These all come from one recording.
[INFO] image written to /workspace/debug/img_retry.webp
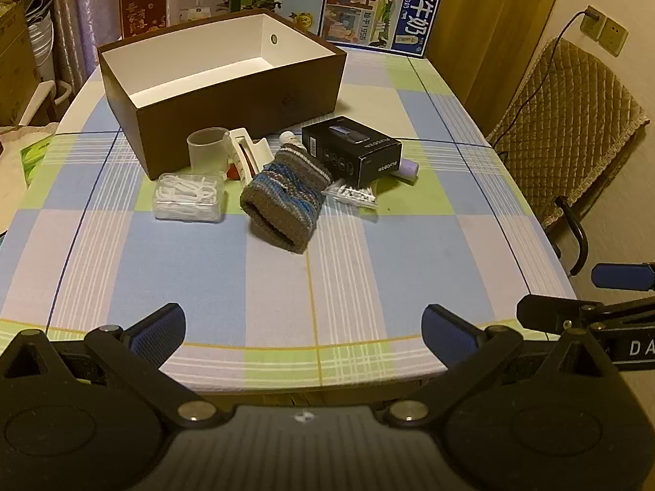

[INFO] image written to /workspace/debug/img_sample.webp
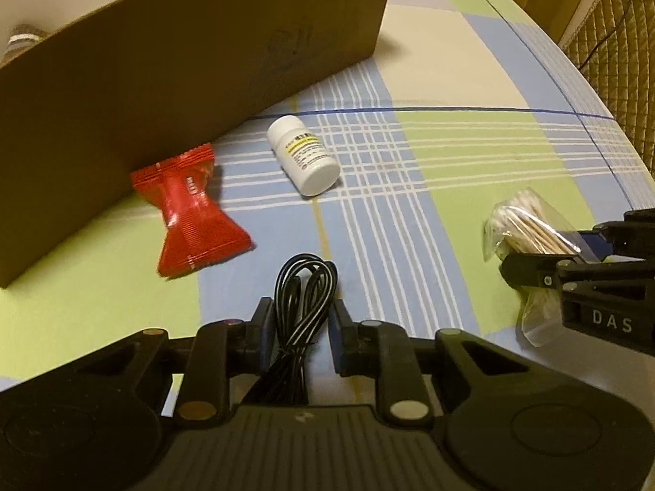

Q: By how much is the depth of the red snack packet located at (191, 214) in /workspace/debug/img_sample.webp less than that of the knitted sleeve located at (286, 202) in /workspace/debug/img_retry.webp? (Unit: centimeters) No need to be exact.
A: 25 centimeters.
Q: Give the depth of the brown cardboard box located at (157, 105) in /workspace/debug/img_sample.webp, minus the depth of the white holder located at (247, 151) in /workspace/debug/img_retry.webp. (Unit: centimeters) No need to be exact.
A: -30 centimeters.
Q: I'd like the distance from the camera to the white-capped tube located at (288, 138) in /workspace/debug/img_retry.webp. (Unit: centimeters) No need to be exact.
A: 52 centimeters.
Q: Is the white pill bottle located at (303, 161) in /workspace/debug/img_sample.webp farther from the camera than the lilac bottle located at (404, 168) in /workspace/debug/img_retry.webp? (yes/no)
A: No.
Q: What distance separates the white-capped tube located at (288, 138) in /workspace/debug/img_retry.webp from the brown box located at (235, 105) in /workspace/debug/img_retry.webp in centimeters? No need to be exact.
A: 10 centimeters.
